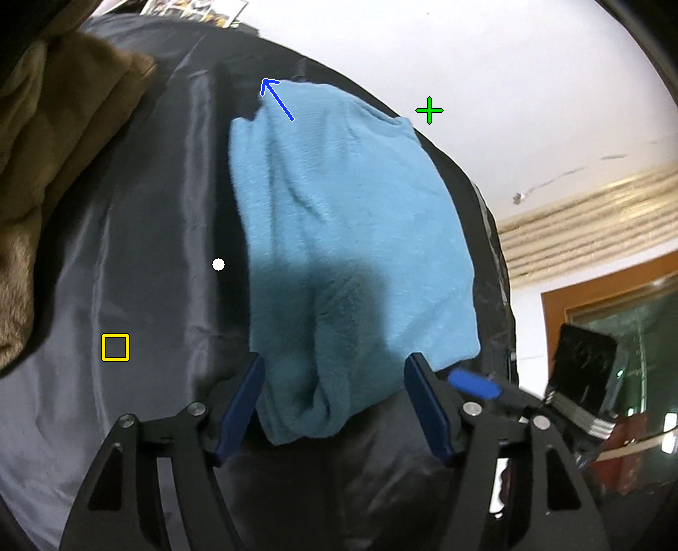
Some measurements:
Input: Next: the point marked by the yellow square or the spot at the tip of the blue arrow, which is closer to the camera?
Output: the point marked by the yellow square
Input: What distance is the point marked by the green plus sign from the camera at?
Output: about 752 millimetres
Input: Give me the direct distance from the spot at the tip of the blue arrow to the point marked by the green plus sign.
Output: about 815 millimetres
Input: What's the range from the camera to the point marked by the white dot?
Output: about 151 millimetres
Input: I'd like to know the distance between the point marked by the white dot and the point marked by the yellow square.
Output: about 82 millimetres
